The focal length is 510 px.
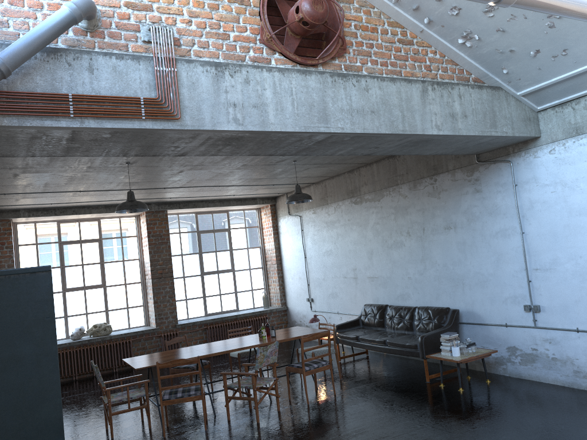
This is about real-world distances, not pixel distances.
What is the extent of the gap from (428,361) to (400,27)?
19.4ft

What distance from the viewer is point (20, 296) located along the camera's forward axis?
338cm

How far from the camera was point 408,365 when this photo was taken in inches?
360

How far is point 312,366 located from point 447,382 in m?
2.09

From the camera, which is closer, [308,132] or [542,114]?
[308,132]

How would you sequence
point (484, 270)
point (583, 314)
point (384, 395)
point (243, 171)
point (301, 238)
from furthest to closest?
point (301, 238)
point (243, 171)
point (484, 270)
point (384, 395)
point (583, 314)

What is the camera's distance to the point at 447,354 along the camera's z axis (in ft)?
24.8

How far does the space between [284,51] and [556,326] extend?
17.0 feet

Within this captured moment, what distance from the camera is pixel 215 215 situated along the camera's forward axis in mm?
14294

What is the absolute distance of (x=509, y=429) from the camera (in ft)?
18.4

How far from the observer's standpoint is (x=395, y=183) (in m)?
9.72

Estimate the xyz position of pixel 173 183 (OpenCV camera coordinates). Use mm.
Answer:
(-2390, -736, 10117)

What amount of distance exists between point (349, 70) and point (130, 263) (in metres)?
9.23

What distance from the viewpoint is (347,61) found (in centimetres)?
571

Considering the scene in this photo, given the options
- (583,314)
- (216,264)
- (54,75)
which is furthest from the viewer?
(216,264)

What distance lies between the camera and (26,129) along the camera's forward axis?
4081mm

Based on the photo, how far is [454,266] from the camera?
8.54 metres

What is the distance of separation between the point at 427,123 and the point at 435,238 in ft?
11.0

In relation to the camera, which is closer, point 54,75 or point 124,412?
point 54,75

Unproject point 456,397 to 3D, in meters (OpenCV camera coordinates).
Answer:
(2.22, 2.44, 6.96)

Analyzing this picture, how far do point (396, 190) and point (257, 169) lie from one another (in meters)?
2.68

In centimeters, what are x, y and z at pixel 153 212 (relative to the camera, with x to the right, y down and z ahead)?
(-349, -19, 1272)
